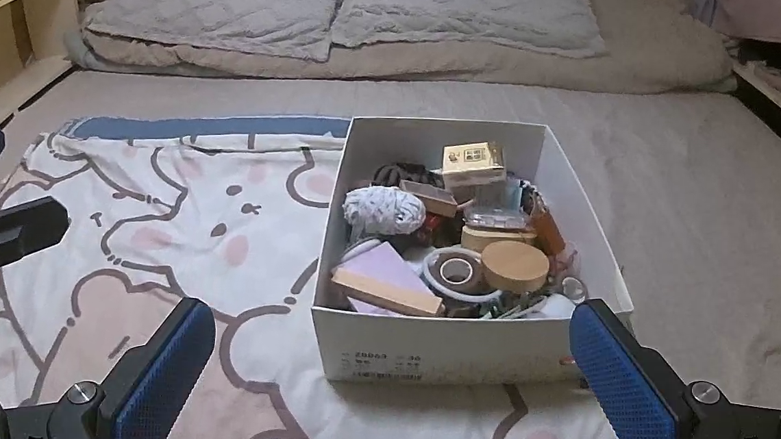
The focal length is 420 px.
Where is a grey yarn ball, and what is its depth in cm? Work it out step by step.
Location: (384, 208)
Edge pixels: (343, 210), (425, 210)
Size in the image = 425 - 343 = 82 px
True size ≈ 8.0 cm
Depth = focal length · true size / size in the image = 420 · 8.0 / 82 = 41.0 cm
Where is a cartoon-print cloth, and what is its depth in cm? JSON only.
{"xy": [186, 244], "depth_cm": 48.7}
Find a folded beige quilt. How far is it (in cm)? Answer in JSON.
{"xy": [631, 59], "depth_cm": 93.6}
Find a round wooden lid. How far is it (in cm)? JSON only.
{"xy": [516, 266], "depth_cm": 37.2}
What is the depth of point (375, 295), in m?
0.345
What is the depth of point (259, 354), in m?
0.370
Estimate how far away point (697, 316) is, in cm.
41.3
